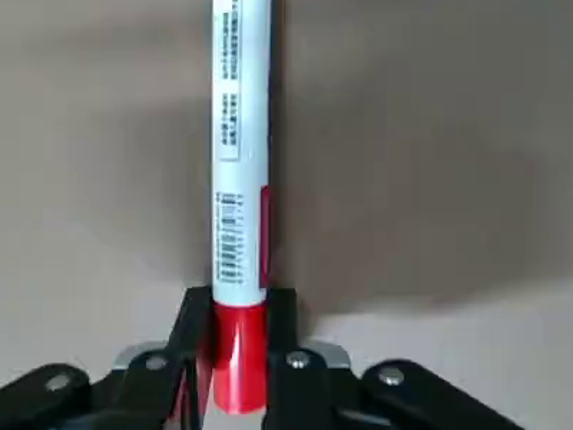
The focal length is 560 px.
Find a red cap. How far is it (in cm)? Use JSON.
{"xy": [238, 326], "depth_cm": 14.0}
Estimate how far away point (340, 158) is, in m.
0.152
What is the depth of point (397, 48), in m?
0.147
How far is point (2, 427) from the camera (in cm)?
9.7
